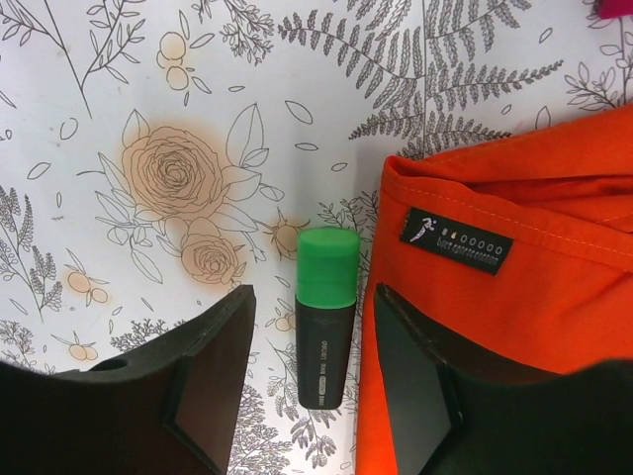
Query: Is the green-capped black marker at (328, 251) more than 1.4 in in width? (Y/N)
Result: N
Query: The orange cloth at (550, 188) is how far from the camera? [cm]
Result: ~14.2 cm
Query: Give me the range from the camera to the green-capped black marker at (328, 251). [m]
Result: ~0.156 m
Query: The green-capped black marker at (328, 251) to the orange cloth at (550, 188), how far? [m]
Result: ~0.086 m
